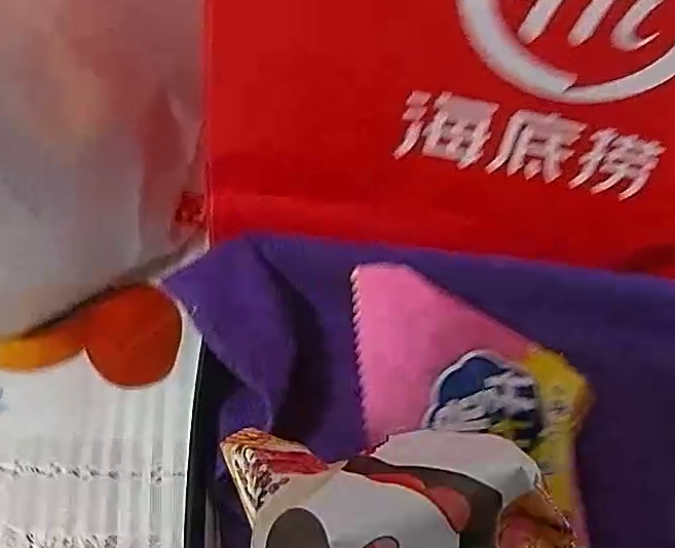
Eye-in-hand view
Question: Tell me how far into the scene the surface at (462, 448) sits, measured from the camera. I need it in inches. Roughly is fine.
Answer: 4 in

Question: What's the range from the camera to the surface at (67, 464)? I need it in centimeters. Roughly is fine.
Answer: 21 cm

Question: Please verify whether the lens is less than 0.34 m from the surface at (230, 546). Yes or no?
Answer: Yes

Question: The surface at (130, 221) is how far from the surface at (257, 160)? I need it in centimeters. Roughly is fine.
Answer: 6 cm

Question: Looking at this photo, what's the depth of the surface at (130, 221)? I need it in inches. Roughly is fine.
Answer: 10 in

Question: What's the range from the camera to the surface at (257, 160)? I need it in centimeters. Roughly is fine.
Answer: 22 cm

